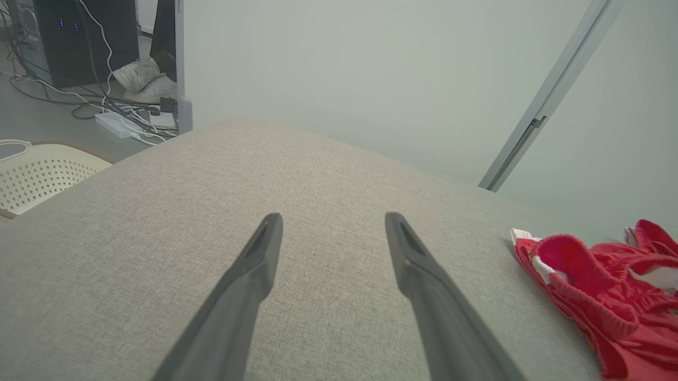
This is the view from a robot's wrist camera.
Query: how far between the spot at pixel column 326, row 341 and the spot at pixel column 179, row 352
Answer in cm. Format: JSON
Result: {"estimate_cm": 13.6}
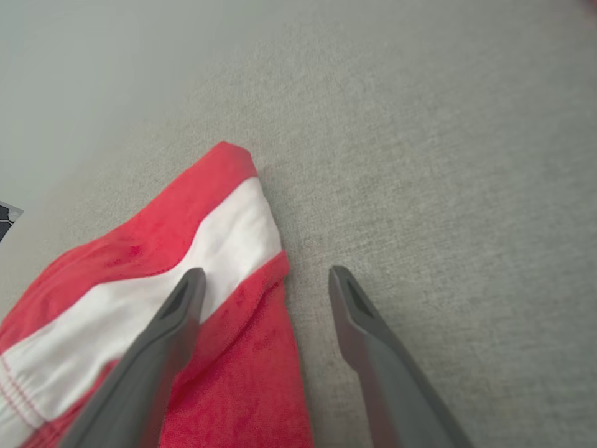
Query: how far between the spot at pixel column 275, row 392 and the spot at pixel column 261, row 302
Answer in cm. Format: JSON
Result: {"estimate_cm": 3.3}
